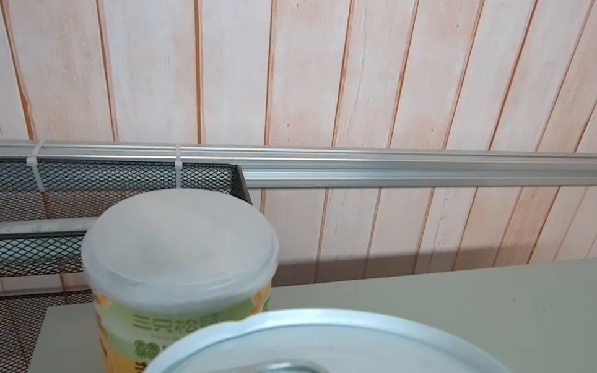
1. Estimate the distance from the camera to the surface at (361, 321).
0.104 m
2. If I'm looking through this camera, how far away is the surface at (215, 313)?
0.152 m
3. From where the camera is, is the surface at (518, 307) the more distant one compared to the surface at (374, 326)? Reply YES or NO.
YES
